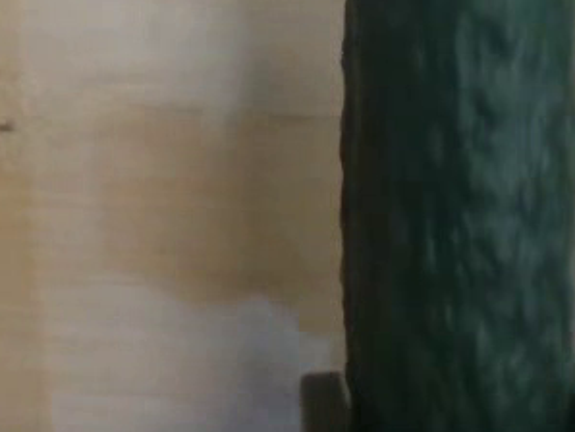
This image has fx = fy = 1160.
- true distance pixel [319, 39] to pixel [101, 174]: 5.7 centimetres
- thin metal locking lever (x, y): Thin metal locking lever not found
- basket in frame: No
- camera-nearest of pixel [477, 326] and pixel [49, 18]: Pixel [477, 326]
